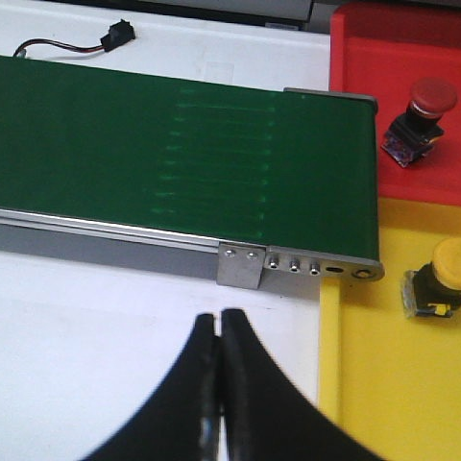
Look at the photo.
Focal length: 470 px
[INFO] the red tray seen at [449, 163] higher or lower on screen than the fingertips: higher
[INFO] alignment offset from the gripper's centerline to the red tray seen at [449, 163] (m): right 0.219 and down 0.036
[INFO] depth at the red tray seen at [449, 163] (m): 0.447
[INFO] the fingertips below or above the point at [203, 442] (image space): above
